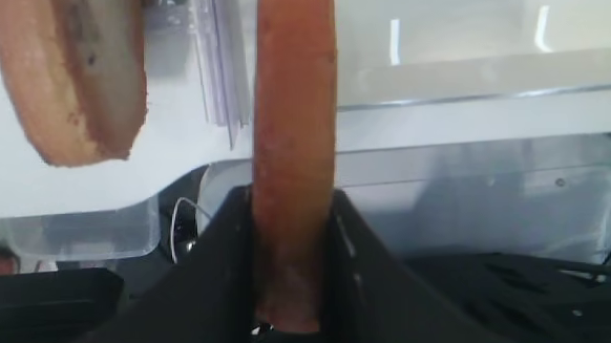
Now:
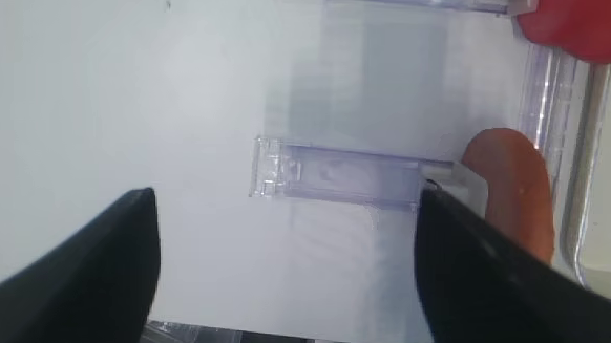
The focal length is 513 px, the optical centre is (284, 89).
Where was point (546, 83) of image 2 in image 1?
out of view
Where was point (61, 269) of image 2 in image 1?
on the gripper
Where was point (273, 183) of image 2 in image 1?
out of view
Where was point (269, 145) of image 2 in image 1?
out of view
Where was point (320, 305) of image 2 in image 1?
out of view
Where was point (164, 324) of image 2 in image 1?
out of view
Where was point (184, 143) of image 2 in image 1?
out of view
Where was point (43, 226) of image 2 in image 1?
out of view
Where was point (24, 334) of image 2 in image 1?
on the gripper
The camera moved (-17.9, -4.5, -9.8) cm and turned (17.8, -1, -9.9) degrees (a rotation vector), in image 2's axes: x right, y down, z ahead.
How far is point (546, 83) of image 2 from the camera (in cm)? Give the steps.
Same point in image 1: out of view, so can't triangulate
Estimated depth ≈ 32.4 cm
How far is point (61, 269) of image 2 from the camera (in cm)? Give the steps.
Same point in image 1: it moves with the camera, so can't triangulate
Estimated depth ≈ 8.2 cm
